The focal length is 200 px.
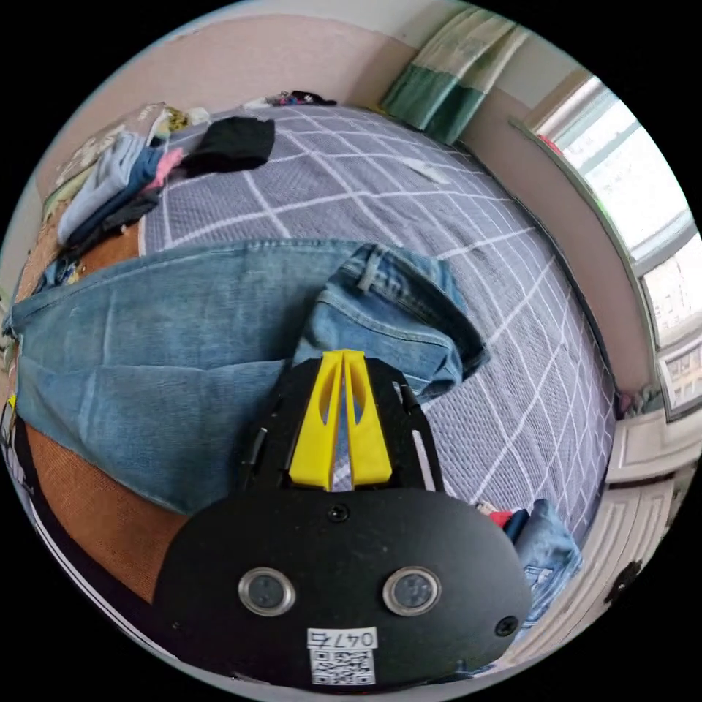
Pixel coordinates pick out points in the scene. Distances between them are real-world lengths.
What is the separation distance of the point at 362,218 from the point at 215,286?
1.036 feet

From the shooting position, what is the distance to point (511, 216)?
2.364 feet

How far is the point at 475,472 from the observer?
0.327 meters

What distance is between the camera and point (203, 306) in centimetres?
24.2

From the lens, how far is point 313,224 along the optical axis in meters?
0.336

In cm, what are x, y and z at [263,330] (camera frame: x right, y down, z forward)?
(-12.2, -3.8, 26.2)

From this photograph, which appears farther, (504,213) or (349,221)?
(504,213)

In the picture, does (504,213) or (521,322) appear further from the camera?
(504,213)

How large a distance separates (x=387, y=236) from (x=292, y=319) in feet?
0.881

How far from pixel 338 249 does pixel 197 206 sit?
12.13 inches

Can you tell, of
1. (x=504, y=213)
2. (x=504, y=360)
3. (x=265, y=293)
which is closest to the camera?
(x=265, y=293)

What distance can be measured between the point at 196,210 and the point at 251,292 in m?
0.245

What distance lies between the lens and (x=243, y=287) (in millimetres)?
265

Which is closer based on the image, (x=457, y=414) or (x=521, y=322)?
(x=457, y=414)

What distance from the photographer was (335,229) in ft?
1.137

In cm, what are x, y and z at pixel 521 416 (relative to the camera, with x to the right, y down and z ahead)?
(42.1, 14.5, 40.1)

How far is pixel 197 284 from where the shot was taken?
244 millimetres

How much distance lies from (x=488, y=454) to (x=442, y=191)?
789 millimetres

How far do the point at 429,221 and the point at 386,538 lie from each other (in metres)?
0.592

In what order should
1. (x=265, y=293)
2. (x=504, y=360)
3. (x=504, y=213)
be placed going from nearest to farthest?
(x=265, y=293)
(x=504, y=360)
(x=504, y=213)

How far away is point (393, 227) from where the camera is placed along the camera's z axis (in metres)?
0.392

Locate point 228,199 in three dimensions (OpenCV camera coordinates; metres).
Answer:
(-0.249, -0.315, 0.290)

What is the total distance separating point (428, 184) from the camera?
509 millimetres
